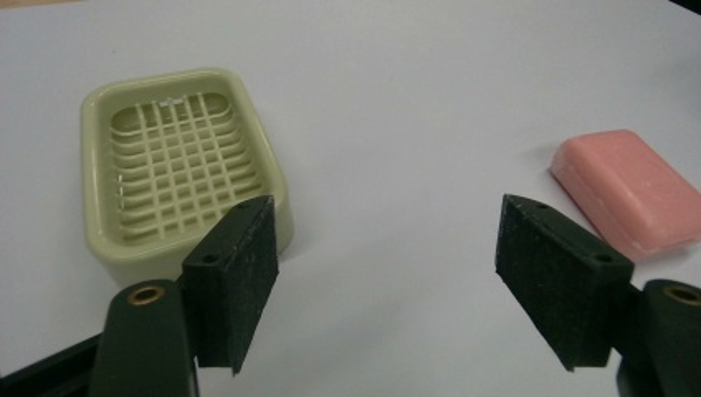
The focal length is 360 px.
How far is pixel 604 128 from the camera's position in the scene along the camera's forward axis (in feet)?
0.881

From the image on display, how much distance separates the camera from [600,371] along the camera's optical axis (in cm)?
16.0

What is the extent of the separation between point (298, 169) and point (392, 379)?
0.125 m

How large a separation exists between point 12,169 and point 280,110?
0.155 metres

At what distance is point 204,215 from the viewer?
0.174 m

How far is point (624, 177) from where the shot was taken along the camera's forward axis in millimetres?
196

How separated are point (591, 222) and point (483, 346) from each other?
11.0 cm

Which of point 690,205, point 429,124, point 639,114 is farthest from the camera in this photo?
point 639,114

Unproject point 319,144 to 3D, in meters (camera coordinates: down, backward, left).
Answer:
(-0.035, -0.231, 0.020)

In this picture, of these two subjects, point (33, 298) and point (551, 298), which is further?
point (33, 298)

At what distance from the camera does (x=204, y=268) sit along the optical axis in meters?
0.067

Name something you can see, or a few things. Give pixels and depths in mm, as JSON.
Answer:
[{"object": "pink soap bar", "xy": [632, 191], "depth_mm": 191}, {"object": "pale green soap dish", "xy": [177, 161], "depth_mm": 192}]

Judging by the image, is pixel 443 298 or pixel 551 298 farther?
pixel 443 298

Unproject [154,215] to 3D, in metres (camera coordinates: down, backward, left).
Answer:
(0.008, -0.171, 0.094)

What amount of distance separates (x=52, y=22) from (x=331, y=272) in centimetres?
31.1

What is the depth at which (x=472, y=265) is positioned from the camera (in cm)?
18.7

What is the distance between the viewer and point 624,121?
27.5 centimetres

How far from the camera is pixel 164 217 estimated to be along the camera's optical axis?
17.1cm
